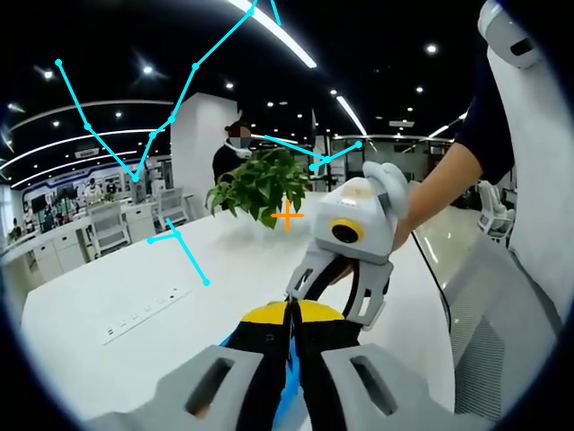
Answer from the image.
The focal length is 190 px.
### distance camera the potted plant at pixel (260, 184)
The depth is 0.60 m.

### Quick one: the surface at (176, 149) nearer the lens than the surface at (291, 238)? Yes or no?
No.

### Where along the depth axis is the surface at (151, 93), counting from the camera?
Somewhere near 2.18 m.

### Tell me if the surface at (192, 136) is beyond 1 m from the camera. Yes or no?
Yes.

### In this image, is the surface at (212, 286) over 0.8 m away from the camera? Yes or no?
No.

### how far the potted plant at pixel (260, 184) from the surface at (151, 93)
Around 3.59 m.

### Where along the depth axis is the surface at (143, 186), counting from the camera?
Somewhere near 2.45 m.

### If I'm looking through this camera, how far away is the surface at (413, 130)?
Estimated at 4.45 m.

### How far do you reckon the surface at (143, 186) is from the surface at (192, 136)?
Roughly 1.20 m.

